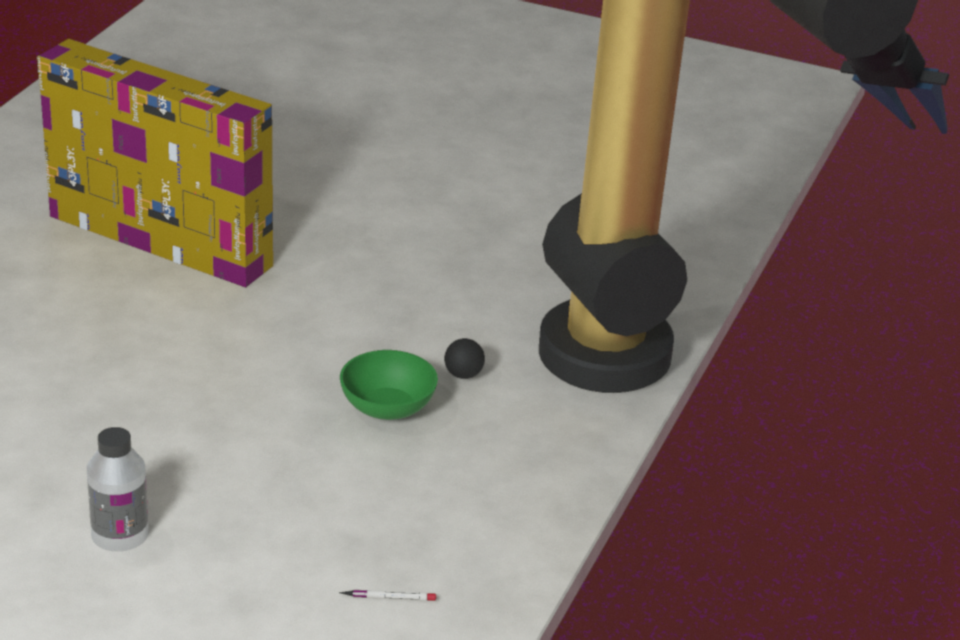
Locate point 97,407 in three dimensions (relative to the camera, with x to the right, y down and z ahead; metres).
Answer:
(-0.386, 0.088, 2.099)

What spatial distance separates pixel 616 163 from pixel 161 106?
0.515 meters

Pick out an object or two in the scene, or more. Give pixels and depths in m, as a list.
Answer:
- bowl (388, 383): 2.147 m
- bottle (117, 493): 1.878 m

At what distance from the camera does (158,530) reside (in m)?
1.944

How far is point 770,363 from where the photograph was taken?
3.678 metres

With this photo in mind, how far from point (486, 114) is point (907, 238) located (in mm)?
1628

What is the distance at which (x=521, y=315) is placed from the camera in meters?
2.277

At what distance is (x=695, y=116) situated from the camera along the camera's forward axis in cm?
268.6

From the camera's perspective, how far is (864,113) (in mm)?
4492

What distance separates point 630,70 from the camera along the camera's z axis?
199.0 cm

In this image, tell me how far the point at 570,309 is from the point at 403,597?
17.12 inches

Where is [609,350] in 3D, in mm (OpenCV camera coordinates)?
(135, 32, 2165)

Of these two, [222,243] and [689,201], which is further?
[689,201]

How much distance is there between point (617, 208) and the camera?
81.56 inches

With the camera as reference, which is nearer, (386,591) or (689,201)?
(386,591)

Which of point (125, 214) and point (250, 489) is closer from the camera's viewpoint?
point (250, 489)

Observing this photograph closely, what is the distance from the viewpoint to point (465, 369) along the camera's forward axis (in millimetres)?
2147

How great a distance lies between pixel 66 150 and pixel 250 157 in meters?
0.250
